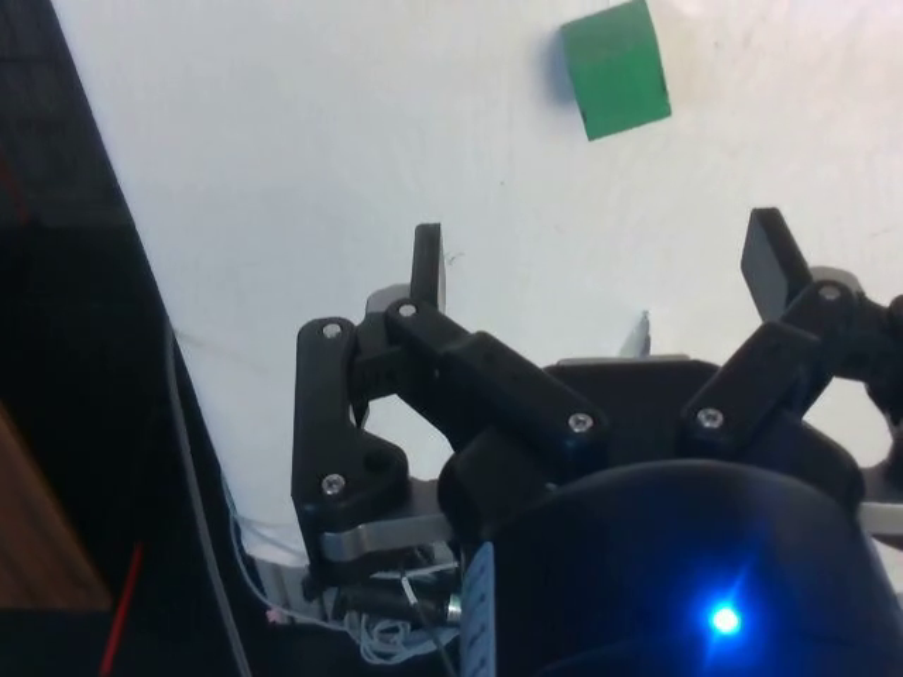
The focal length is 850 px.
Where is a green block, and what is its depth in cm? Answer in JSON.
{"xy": [613, 55], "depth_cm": 46.5}
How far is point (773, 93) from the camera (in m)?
0.531
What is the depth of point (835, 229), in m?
0.605
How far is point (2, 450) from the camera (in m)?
0.823
